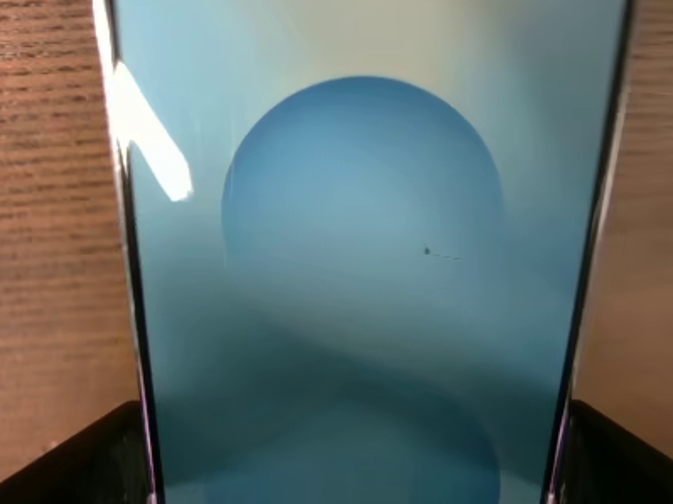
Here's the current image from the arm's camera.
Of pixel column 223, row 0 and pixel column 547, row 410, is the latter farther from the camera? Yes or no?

Yes

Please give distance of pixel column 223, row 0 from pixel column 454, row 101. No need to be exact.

3cm

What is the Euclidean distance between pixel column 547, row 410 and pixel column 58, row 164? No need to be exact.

9cm

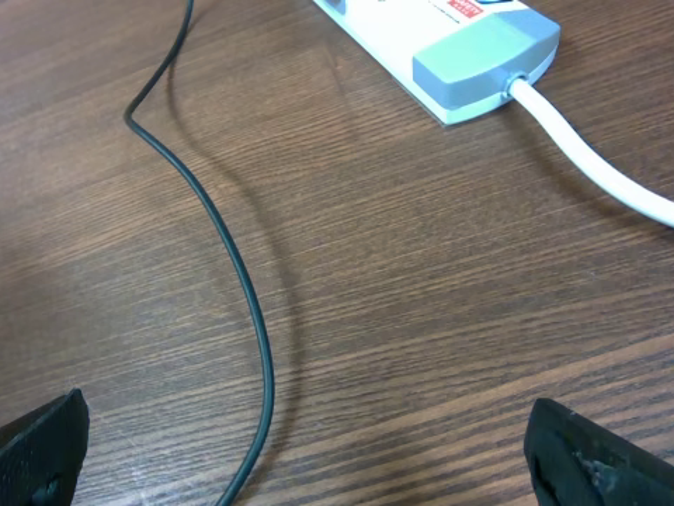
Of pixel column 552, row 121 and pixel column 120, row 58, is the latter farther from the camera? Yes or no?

Yes

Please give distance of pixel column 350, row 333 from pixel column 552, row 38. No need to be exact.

16cm

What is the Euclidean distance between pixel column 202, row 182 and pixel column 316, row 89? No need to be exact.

8cm

